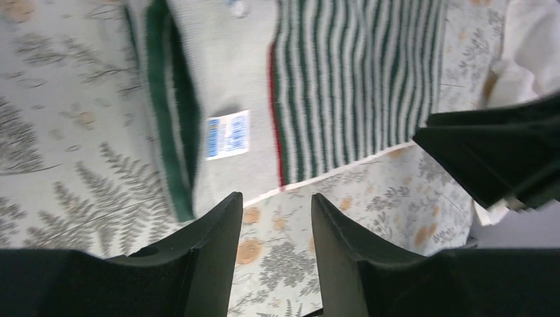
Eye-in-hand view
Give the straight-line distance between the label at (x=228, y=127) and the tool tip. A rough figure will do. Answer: 9 cm
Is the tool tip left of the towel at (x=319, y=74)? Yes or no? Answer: yes
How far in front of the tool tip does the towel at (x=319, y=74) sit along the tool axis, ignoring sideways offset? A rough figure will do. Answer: 16 cm
